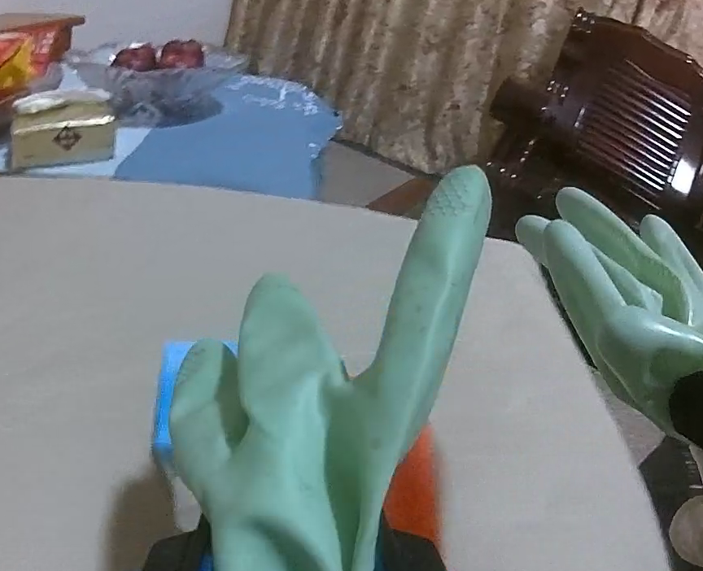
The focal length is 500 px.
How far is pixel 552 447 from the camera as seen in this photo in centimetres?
31.7

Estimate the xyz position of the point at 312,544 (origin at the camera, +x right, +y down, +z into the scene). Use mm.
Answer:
(-6, 45, 79)

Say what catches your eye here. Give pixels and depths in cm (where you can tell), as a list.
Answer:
- pale green rubber glove (324, 415): 10.0 cm
- blue tube (164, 396)

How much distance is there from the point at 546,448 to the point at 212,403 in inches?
10.91

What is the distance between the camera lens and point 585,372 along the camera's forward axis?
0.404 m

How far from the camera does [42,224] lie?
1.229ft

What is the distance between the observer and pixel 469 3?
1816 mm

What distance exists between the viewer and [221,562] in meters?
0.080

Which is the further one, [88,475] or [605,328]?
[88,475]

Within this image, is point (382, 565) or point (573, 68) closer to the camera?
point (382, 565)

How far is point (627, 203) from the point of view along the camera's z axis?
62.35 inches

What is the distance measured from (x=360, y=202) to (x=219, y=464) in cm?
170.8

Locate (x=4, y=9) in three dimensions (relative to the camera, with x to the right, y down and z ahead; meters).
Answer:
(-1.081, -0.990, 1.172)

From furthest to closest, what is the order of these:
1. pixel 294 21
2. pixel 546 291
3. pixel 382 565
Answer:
pixel 294 21, pixel 546 291, pixel 382 565

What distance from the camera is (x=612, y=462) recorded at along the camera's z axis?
12.65 inches

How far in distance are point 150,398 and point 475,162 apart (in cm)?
204.6

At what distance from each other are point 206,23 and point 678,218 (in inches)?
85.26

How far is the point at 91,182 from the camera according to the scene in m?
0.451
